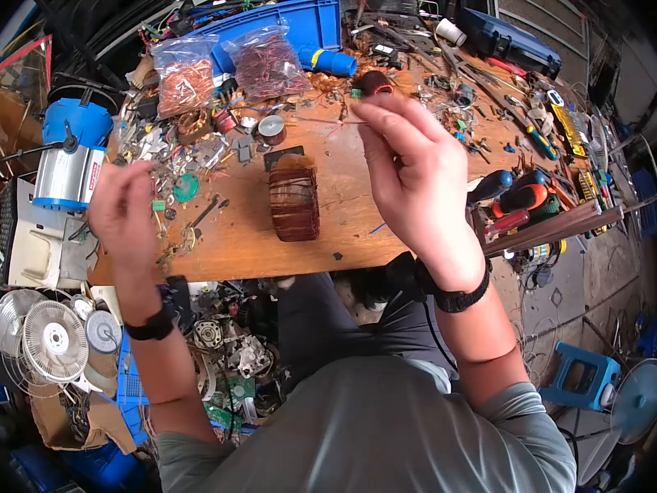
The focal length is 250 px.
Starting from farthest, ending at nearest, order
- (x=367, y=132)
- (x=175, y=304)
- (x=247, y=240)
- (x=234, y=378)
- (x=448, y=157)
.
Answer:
1. (x=234, y=378)
2. (x=247, y=240)
3. (x=175, y=304)
4. (x=367, y=132)
5. (x=448, y=157)

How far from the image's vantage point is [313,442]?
0.695 feet

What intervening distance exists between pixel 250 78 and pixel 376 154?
1.505 ft

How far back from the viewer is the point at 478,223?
0.35 meters

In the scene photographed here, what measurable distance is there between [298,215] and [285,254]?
0.417 feet

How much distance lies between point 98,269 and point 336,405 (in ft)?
2.23

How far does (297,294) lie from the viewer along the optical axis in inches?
25.80

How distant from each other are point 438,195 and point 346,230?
306mm

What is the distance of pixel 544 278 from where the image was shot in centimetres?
114.9

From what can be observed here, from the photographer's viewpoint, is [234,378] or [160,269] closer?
[160,269]

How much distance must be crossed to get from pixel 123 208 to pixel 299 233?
245mm

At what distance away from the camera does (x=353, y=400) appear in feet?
0.95

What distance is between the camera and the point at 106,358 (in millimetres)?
630

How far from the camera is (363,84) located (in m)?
0.46

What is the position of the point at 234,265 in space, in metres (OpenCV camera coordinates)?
(-0.177, 0.036, 0.453)

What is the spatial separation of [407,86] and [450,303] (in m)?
0.54

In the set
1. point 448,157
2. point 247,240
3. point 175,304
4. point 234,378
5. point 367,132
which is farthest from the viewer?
point 234,378

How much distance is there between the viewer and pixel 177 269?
0.46 metres

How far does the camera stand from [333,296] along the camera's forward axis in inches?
26.21

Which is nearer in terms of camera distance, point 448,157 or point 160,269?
point 448,157

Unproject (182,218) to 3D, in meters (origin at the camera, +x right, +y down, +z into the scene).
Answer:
(-0.312, -0.060, 0.475)

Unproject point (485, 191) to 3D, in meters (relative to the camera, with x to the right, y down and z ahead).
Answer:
(0.223, -0.078, 0.301)

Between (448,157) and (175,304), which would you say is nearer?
(448,157)
